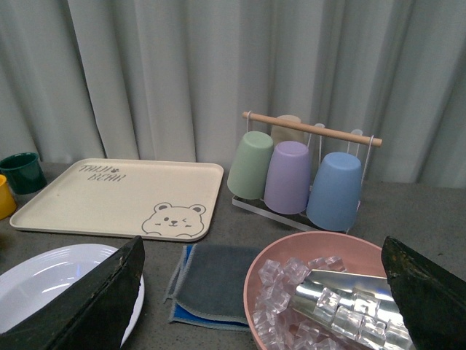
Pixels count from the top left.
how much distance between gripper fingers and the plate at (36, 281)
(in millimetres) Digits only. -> 440
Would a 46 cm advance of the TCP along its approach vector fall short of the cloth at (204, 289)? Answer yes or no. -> no
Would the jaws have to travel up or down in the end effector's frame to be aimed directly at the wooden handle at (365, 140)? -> down
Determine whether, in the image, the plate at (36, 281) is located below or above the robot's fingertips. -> below
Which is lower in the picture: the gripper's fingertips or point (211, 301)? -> point (211, 301)
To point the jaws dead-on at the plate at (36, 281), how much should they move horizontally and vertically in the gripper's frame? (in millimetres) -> left by 289 / down by 262
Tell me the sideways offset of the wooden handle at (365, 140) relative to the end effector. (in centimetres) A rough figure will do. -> right by 20
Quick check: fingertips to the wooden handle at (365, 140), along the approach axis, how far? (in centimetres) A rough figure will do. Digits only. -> 35
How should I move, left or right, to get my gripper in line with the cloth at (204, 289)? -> left
